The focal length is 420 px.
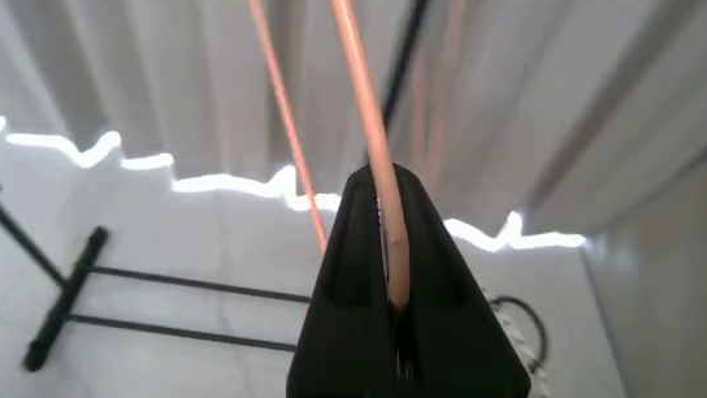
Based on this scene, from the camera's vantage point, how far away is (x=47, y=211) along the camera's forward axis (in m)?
1.214

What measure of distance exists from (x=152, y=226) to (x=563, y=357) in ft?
4.251

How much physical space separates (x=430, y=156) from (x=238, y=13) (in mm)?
633

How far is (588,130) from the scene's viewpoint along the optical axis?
110.0 cm

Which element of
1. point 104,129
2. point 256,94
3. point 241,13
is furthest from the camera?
point 104,129

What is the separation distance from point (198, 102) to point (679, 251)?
54.83 inches

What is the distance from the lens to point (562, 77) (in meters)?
0.958

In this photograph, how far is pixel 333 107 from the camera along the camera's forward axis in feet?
3.614

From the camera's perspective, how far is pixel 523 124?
1088 mm

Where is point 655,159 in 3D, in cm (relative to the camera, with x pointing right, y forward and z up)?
(83.3, 116.1, 11.0)

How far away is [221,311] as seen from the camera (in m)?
1.166

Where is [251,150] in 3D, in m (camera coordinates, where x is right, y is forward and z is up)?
(-0.311, 1.271, 0.150)

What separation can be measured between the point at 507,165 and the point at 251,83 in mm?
747

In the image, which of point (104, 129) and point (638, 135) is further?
point (104, 129)

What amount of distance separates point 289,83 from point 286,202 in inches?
18.14

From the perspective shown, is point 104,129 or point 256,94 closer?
point 256,94

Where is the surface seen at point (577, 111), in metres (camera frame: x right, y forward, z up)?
(0.552, 1.035, 0.217)

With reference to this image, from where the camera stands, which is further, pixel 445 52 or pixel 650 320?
pixel 650 320

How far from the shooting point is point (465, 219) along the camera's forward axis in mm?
1433

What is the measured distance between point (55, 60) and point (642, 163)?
1633 millimetres

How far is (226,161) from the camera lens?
1.322 m

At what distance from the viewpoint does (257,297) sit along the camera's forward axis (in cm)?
120.5

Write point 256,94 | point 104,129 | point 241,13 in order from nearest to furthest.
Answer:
point 241,13, point 256,94, point 104,129
